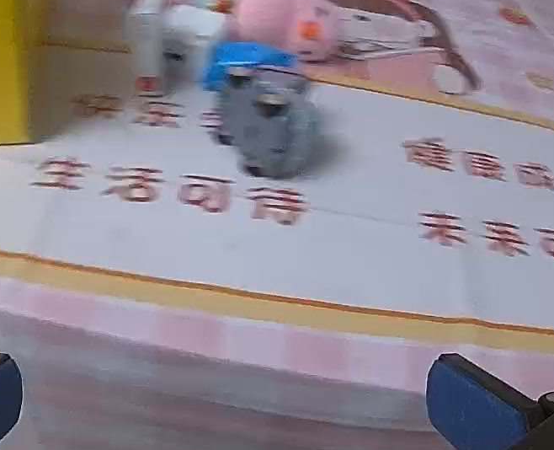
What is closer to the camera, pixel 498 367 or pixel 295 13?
pixel 498 367

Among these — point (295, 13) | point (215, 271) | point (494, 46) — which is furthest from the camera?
point (494, 46)

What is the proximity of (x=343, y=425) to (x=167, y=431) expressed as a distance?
0.259 feet

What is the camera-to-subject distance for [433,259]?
0.303m

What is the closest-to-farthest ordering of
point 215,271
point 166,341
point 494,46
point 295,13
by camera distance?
1. point 166,341
2. point 215,271
3. point 295,13
4. point 494,46

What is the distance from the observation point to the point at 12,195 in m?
0.286

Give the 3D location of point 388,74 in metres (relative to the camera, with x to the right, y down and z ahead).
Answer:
(0.080, -0.106, 0.433)

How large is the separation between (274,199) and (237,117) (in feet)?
0.155

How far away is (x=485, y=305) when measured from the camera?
0.286 metres

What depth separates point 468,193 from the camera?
13.68 inches

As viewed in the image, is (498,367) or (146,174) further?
(146,174)

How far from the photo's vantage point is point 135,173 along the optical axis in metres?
0.312

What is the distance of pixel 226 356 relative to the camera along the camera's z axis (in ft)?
0.800

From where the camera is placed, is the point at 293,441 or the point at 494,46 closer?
the point at 293,441

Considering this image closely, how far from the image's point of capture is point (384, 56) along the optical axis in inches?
17.93

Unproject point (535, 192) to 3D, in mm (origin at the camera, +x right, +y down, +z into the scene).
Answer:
(159, -19, 361)

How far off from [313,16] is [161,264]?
0.699ft

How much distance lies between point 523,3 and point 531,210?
0.374m

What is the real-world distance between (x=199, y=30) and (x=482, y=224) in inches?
8.13

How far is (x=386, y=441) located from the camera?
256 millimetres

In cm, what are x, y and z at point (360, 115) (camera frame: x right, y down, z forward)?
(5.3, -6.8, 38.8)

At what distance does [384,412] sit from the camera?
0.249 metres

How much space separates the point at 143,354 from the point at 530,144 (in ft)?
0.963
